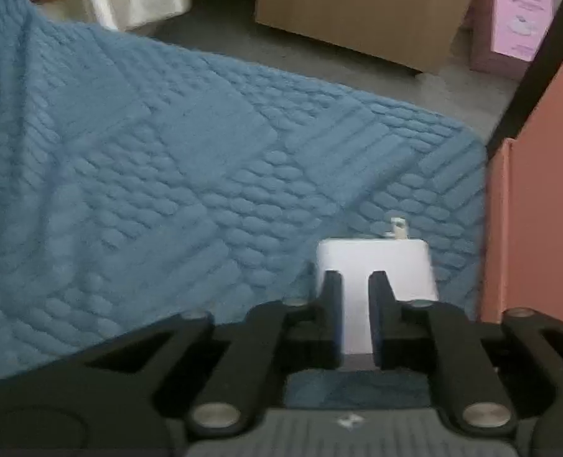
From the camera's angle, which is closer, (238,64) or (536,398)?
(536,398)

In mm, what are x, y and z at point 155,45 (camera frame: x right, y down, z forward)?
(-94, -127, 302)

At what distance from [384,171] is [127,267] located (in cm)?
14.8

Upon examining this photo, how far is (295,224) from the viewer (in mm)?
234

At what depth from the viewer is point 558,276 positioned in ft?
0.492

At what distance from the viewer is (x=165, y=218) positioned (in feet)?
0.759

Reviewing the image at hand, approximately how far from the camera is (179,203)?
23.6cm

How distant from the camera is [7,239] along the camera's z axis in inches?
8.51

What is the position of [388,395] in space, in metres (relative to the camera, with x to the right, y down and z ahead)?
(0.044, 0.074, 0.189)

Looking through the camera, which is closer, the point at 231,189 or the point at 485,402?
the point at 485,402

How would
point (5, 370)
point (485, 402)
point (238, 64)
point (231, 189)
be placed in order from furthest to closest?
1. point (238, 64)
2. point (231, 189)
3. point (5, 370)
4. point (485, 402)

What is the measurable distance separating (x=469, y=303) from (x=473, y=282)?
0.012 meters

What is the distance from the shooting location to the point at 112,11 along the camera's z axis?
19.91 inches

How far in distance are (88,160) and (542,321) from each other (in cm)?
23.9

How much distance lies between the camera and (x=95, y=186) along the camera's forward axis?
237 millimetres

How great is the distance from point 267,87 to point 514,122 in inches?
6.34

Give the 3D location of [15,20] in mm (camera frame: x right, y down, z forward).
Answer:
(-220, -154, 296)

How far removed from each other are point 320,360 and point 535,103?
0.227 m

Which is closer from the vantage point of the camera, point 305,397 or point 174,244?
point 305,397

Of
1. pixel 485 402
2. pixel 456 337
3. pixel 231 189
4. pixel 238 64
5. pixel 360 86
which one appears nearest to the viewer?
pixel 485 402

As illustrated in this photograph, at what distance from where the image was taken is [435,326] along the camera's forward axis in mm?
86

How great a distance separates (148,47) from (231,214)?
0.152 meters

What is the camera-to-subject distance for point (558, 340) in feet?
0.242
